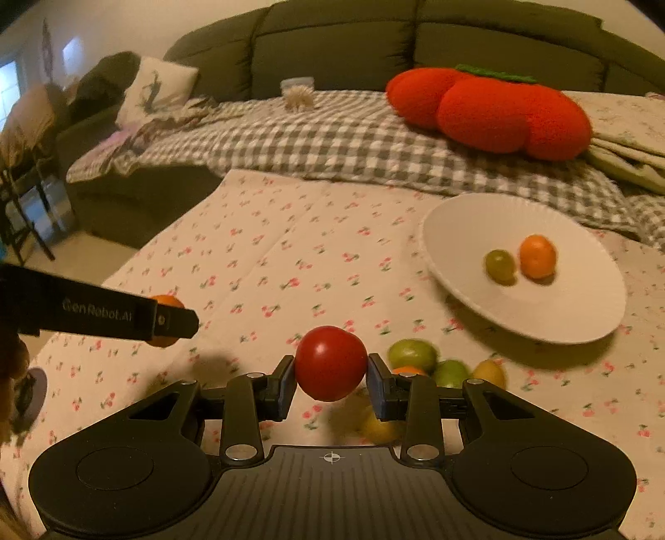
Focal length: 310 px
Q: which of the spot at pixel (448, 46) and the spot at pixel (306, 216) does the camera see from farther away
A: The spot at pixel (448, 46)
Q: Estimate depth: the spot at pixel (562, 198).
A: 0.328 m
Q: Tell me the distance between the camera and the spot at pixel (183, 71).
A: 0.898 m
Q: Which has more distance from the camera: the spot at pixel (303, 142) or the spot at pixel (288, 521)?
A: The spot at pixel (303, 142)
Q: Depth of the spot at pixel (317, 389) from the viewer?
A: 0.122 m
Q: what is distance between the spot at pixel (306, 216) and the spot at pixel (183, 71)
A: 1.082 m
Q: Measure how far the spot at pixel (448, 46) and the spot at pixel (562, 198) are from each other.
A: 0.661 m
